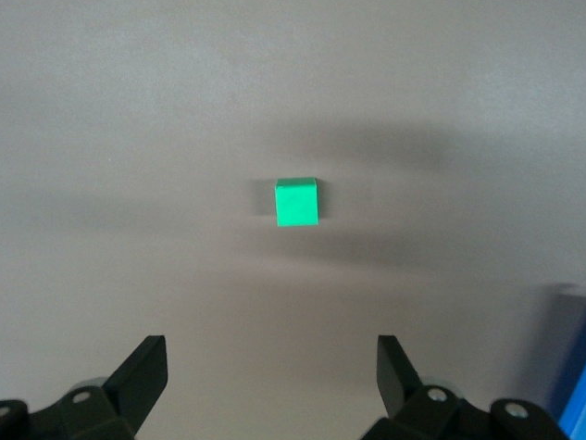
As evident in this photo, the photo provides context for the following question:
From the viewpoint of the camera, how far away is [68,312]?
0.373 m

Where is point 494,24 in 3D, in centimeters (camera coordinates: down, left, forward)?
(-15.4, -15.9, 28.2)

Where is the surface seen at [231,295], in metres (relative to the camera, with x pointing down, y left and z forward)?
(0.077, 0.062, 0.362)

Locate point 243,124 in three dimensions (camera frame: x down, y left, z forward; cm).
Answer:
(-8.2, 4.3, 31.1)

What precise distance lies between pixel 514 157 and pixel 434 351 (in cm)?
20.9

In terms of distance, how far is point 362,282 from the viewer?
1.159ft

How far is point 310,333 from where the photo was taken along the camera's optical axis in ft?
1.223

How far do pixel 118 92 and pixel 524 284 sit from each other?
0.418m

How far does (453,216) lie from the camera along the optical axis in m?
0.331

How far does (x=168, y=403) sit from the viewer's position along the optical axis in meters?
0.406

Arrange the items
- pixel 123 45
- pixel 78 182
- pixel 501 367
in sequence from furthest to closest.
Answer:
pixel 501 367 → pixel 78 182 → pixel 123 45

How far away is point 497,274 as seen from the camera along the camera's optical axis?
0.347m

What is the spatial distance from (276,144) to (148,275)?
0.599 ft

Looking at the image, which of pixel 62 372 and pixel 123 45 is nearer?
pixel 123 45

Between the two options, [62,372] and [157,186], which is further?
[62,372]

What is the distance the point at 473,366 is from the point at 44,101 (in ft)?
1.604

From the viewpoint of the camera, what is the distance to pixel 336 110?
0.305 m

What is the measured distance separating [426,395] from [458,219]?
259mm

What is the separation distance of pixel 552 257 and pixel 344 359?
0.751ft

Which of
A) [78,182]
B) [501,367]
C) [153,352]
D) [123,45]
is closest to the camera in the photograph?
[153,352]

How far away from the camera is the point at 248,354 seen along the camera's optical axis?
382 mm

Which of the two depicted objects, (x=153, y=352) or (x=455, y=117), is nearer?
(x=153, y=352)

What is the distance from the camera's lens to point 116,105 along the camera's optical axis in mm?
308
